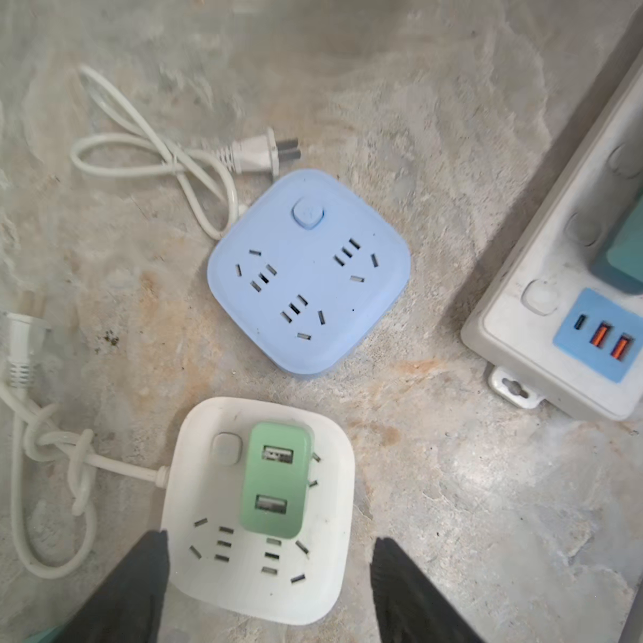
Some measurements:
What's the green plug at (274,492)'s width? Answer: 1.0 inches.
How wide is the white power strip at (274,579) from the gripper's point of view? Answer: 3.8 inches.
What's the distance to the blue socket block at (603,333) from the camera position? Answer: 6.9 inches.
